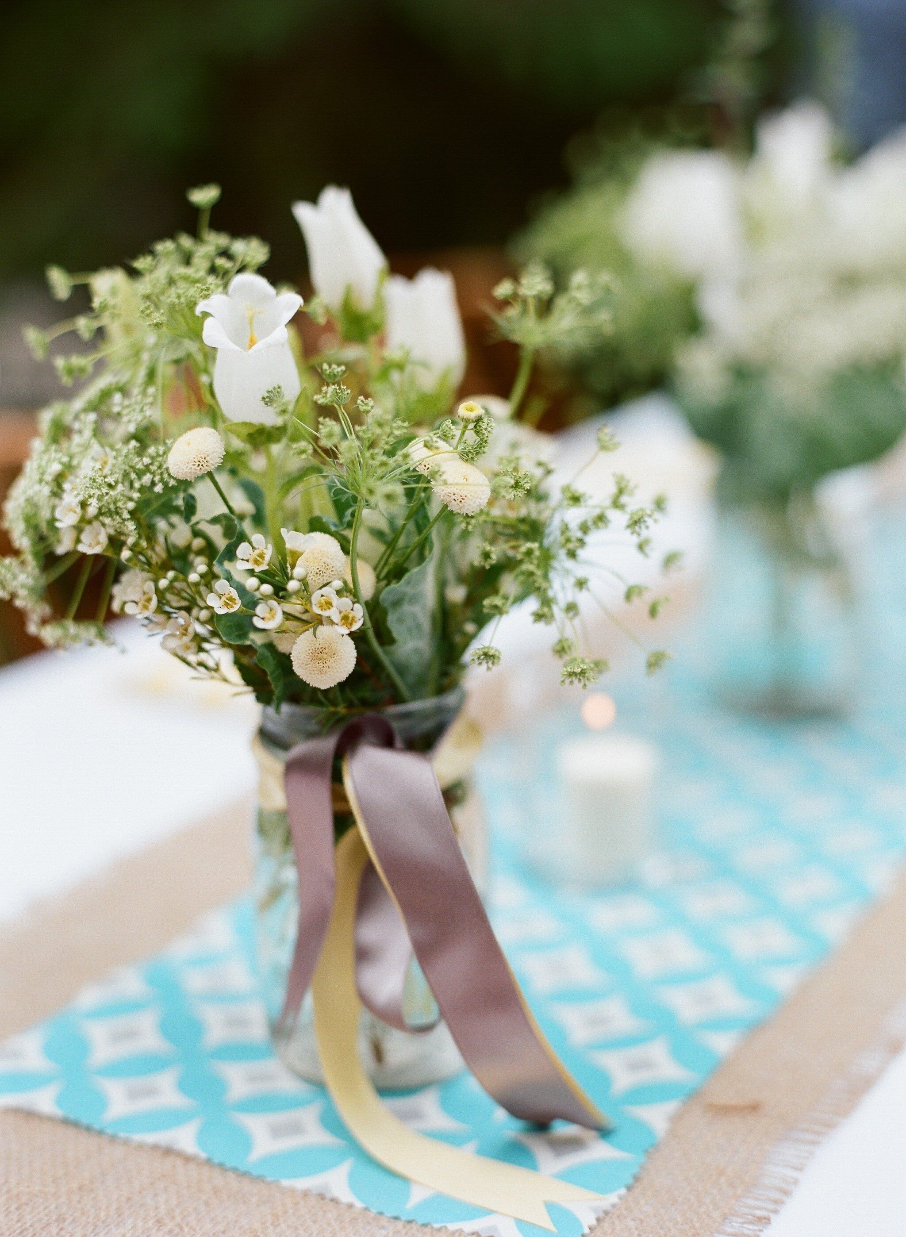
What would you say the width of the white votive candle is in mm? Number only. 40
Check whether the width of the blurred glass vase in background is under 100 mm. (yes/no) yes
What is the longest measurement of the white votive candle in mm? Number only. 67
